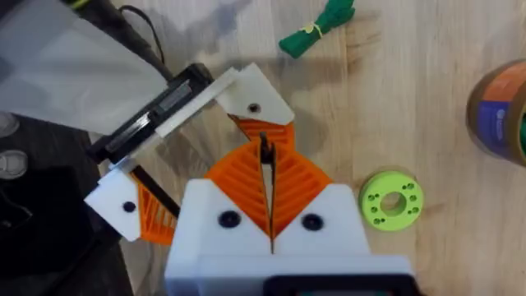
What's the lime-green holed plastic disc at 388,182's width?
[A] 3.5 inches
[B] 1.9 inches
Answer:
[A]
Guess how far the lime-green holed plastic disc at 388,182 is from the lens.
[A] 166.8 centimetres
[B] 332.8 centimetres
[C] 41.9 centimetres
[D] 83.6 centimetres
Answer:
[C]
